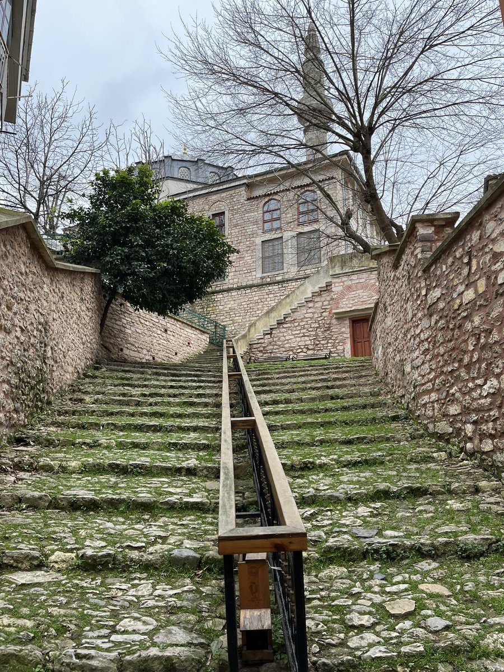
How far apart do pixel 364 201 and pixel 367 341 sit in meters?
4.66

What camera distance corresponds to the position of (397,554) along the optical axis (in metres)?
2.99

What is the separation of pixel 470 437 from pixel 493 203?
1920 mm

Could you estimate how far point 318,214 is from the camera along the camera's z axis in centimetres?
1941

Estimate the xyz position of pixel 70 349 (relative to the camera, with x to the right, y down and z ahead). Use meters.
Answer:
(-2.84, 0.21, 7.98)

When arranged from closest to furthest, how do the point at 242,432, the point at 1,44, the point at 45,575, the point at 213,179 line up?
the point at 45,575, the point at 242,432, the point at 1,44, the point at 213,179

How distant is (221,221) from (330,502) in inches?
774

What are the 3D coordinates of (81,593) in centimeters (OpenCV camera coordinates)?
(-87, 131, 259)

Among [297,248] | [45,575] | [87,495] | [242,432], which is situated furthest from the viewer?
[297,248]

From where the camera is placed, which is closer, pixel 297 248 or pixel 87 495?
pixel 87 495

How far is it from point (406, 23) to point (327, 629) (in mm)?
10771

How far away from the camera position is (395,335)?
7.05m

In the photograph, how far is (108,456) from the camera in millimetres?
4918

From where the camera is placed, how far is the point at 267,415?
21.8 feet

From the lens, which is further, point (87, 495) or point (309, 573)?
point (87, 495)

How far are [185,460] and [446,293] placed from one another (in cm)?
300

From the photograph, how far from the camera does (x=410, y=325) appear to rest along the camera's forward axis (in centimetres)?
620

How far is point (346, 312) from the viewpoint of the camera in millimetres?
14211

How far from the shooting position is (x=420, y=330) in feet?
18.9

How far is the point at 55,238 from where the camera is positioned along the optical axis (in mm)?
13719

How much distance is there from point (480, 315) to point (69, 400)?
542 centimetres

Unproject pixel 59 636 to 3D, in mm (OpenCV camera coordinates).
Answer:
(-826, 1291, 2188)

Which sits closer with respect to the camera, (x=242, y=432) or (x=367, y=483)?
(x=367, y=483)
